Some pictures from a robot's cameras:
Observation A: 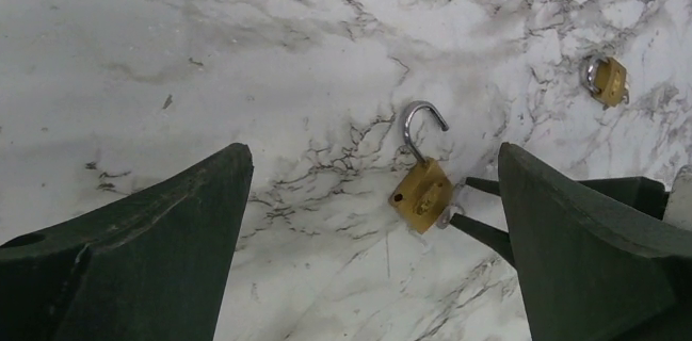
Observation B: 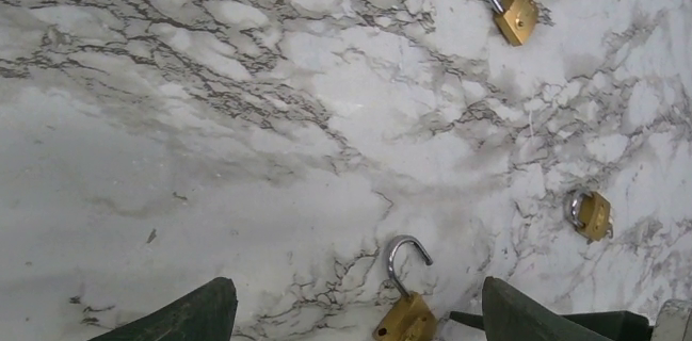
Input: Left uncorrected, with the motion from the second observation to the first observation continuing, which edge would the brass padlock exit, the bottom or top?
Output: top
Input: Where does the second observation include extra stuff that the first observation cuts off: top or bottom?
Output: top
